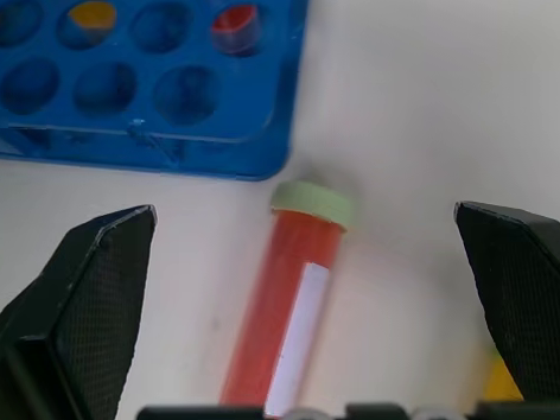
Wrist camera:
Estimate depth: the point at (114, 309). Report lengths in m. Round it.
0.08
How far is the point at (296, 72) from me, looking through this camera, in m? Round it.
0.22
Work out whether the point at (494, 268) or the point at (352, 80) is the more distant one.
point at (352, 80)
The point at (298, 53) and the point at (527, 324): which one is nearer to the camera?
point at (527, 324)
